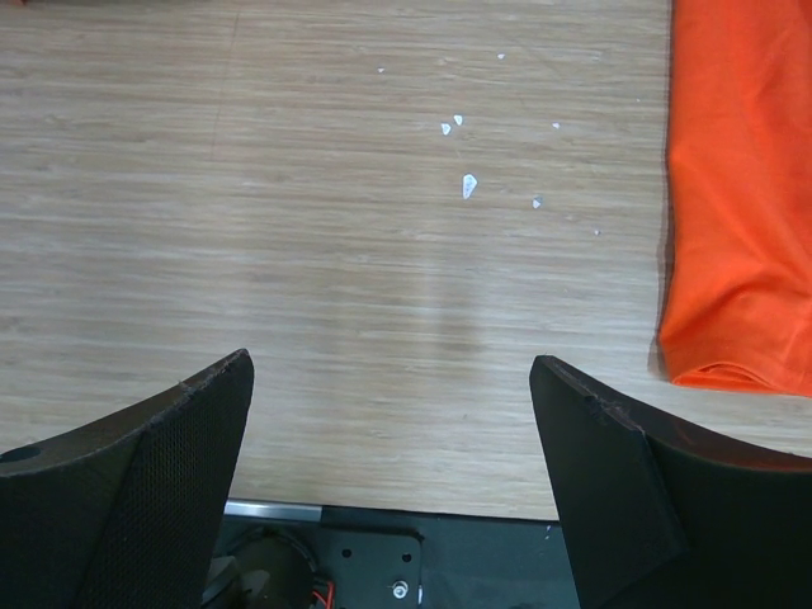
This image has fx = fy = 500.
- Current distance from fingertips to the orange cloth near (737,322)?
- around 27.1 cm
